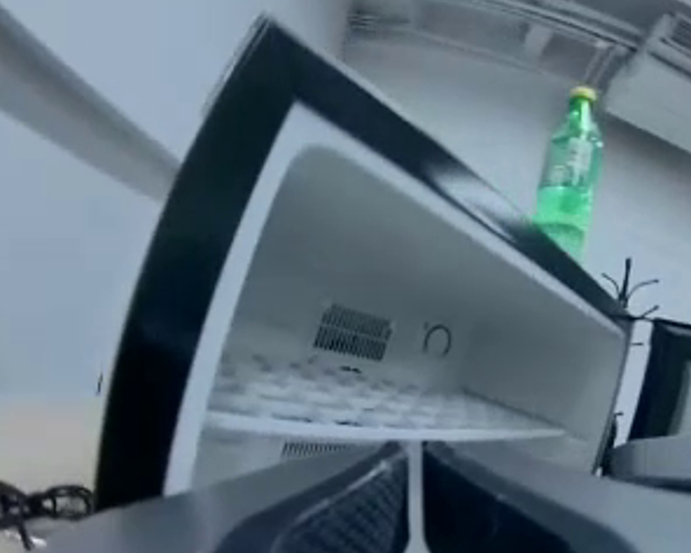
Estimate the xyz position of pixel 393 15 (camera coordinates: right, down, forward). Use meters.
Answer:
(0.232, -1.600, 1.843)

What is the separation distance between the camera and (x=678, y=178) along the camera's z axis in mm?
1640

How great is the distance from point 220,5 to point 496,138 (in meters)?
1.543

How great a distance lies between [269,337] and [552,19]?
2.169m

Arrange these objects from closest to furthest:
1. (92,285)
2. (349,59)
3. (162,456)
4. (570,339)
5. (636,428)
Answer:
1. (162,456)
2. (636,428)
3. (570,339)
4. (92,285)
5. (349,59)

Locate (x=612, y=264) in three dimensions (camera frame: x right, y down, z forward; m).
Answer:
(1.536, -0.064, 1.672)

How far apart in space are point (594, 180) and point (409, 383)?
30.9cm

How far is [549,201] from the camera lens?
0.298 meters

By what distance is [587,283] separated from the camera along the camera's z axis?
0.225m

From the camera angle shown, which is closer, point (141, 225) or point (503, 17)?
point (141, 225)

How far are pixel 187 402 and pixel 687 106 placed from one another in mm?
2403

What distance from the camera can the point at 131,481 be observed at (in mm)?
96

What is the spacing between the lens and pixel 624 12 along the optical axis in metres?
1.265

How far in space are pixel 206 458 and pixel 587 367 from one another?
38.5cm

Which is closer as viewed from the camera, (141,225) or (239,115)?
(239,115)

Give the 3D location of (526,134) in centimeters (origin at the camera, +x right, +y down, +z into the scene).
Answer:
(104.4, -85.6, 180.6)

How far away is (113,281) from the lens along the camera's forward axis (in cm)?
122.3

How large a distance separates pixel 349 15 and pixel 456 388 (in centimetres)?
226.2

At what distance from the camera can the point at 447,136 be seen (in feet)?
6.151

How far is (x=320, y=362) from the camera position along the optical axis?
35.2 cm

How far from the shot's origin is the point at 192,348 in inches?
4.09

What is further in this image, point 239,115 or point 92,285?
point 92,285

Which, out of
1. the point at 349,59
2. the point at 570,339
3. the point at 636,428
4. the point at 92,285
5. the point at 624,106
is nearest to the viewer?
the point at 636,428
